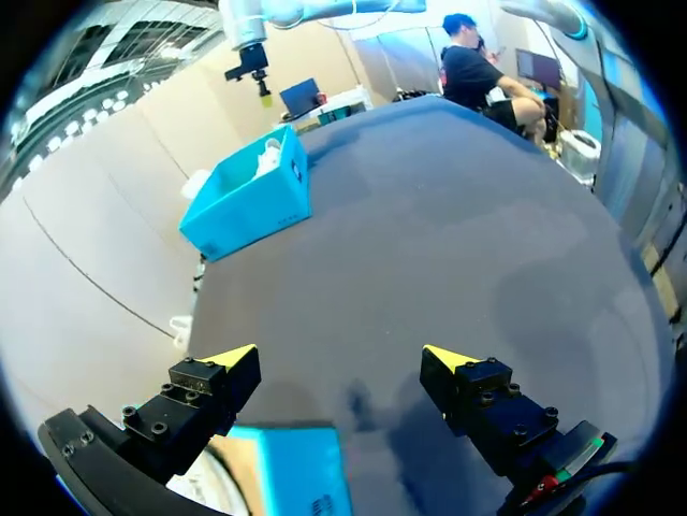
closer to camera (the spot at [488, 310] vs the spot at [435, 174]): spot at [488, 310]
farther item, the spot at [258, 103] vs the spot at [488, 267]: spot at [258, 103]
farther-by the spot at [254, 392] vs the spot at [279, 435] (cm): 5.8
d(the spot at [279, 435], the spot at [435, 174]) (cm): 55.1
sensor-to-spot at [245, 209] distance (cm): 44.0
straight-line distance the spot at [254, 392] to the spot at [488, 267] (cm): 39.6
